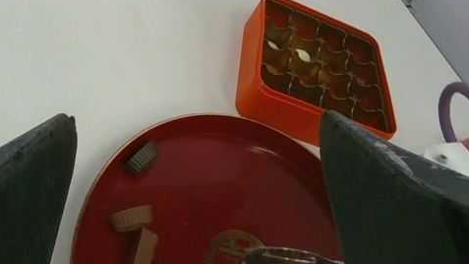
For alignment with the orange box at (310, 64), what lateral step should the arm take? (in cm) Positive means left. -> -14.1
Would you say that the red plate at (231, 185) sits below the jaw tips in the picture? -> yes
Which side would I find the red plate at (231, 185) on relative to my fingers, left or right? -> right
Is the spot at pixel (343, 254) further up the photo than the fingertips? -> no
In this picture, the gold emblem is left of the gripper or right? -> right
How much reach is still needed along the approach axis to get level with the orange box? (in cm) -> 26.7
